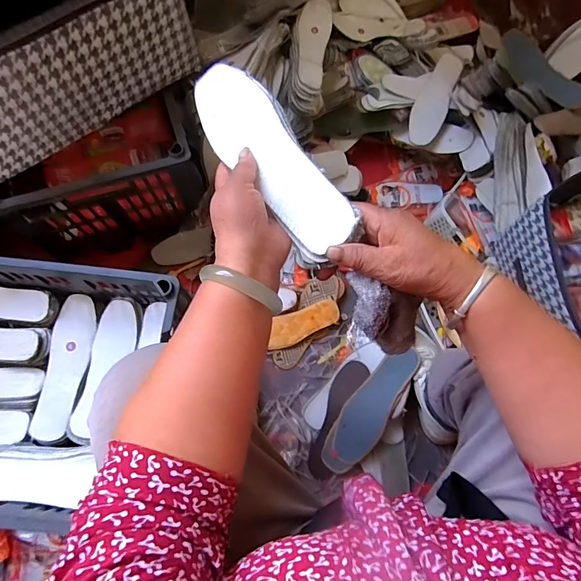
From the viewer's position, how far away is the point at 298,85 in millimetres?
774

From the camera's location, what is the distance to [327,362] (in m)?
0.810

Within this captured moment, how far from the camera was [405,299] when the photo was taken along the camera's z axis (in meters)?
0.347

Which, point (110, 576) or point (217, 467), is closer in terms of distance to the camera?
point (110, 576)

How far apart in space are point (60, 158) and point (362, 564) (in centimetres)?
92.0

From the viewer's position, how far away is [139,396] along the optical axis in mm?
291

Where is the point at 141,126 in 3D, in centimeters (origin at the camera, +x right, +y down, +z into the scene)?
(-34.3, -37.7, 89.5)

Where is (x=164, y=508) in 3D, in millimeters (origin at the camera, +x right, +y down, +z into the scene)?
(-82, 142, 253)

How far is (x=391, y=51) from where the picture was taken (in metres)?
0.872

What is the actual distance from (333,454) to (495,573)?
1.791 feet

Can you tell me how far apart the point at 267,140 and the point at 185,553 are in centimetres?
33.2

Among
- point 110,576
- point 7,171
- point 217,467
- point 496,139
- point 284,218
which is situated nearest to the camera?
point 110,576

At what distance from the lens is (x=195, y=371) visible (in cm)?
28.7

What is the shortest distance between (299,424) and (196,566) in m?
0.548

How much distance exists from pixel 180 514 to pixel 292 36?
88.3cm

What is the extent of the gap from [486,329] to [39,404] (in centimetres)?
65.8

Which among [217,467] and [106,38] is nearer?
[217,467]

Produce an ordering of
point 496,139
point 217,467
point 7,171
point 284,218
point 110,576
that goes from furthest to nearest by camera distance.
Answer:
point 496,139, point 7,171, point 284,218, point 217,467, point 110,576

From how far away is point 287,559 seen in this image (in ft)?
0.835

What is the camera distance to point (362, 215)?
13.08 inches

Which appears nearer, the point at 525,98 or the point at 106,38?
the point at 106,38

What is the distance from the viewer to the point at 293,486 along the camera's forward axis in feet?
1.340

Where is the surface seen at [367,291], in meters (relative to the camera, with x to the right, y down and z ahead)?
(0.065, 0.001, 0.328)
